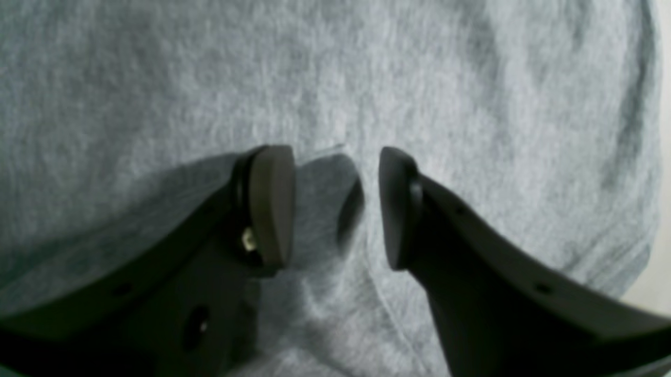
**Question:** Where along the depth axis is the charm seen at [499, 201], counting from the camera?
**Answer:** charm not found

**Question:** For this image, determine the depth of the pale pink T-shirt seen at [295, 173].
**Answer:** not in frame

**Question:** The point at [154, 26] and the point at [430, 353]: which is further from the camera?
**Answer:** the point at [430, 353]

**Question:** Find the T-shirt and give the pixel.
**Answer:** [336, 79]

